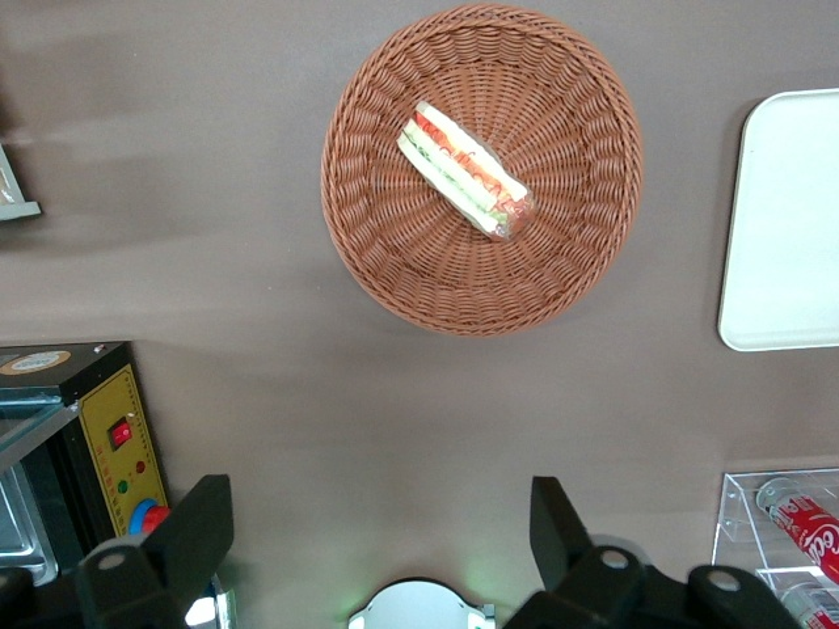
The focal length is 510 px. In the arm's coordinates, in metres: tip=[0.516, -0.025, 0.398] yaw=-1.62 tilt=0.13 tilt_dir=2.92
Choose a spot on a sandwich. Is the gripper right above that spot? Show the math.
Sandwich: at (464, 169)
Spot straight below the gripper: (417, 263)
Gap right in the image ~ 0.041 m
Gap up in the image ~ 0.094 m
Image right, in the arm's axes = (cos(yaw), sin(yaw)) = (cos(-1.62), sin(-1.62)) = (-0.049, -0.999)
Image up, in the arm's axes = (-sin(yaw), cos(yaw)) = (0.999, -0.049)
Move = gap right * image right + gap up * image up = 0.041 * (-0.049, -0.999) + 0.094 * (0.999, -0.049) = (0.092, -0.046) m
New position = tip + move = (0.516, -0.025) + (0.092, -0.046) = (0.608, -0.071) m
Distance to move = sqrt(0.092**2 + (-0.046)**2) = 0.103 m
Lined up (within 0.02 m)? 0.103 >= 0.02, so no
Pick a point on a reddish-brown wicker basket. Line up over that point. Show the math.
Reddish-brown wicker basket: at (577, 249)
Spot straight below the gripper: (417, 263)
Gap right in the image ~ 0.160 m
Gap up in the image ~ 0.017 m
Image right, in the arm's axes = (cos(yaw), sin(yaw)) = (cos(-1.62), sin(-1.62)) = (-0.049, -0.999)
Image up, in the arm's axes = (-sin(yaw), cos(yaw)) = (0.999, -0.049)
Move = gap right * image right + gap up * image up = 0.160 * (-0.049, -0.999) + 0.017 * (0.999, -0.049) = (0.009, -0.161) m
New position = tip + move = (0.516, -0.025) + (0.009, -0.161) = (0.525, -0.186) m
Distance to move = sqrt(0.009**2 + (-0.161)**2) = 0.161 m
Lined up already (within 0.02 m)? 0.161 >= 0.02, so no
